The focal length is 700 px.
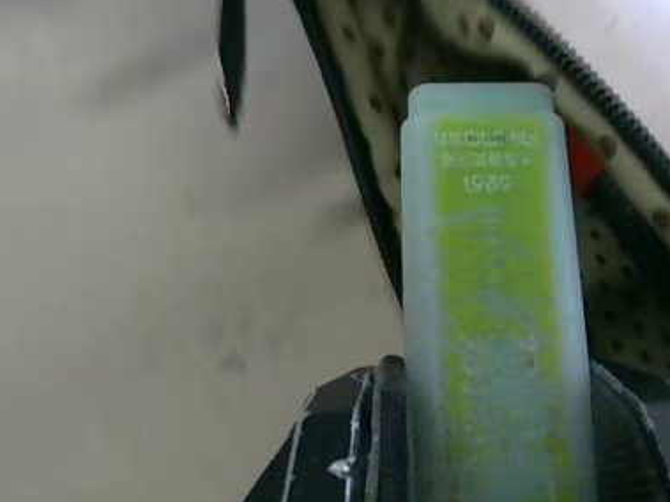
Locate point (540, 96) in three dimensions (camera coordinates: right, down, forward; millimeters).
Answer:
(32, -24, 108)

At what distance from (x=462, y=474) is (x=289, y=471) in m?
0.025

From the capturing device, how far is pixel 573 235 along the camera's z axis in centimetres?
9.9

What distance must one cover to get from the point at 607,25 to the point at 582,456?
0.618 feet

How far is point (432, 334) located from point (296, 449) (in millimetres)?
28

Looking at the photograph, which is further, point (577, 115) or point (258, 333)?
point (258, 333)

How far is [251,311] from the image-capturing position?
0.186 metres

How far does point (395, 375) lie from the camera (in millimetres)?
93

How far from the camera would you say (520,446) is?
83 mm

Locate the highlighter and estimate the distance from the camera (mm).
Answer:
[495, 416], 85 mm

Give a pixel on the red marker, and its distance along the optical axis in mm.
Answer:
(580, 159), 115 mm

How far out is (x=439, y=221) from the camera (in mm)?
100

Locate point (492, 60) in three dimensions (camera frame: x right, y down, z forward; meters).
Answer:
(0.028, -0.034, 0.124)

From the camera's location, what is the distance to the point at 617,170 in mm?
111

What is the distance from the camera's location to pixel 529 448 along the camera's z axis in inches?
3.25

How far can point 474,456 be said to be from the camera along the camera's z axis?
0.083m

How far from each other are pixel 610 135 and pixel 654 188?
0.013 m
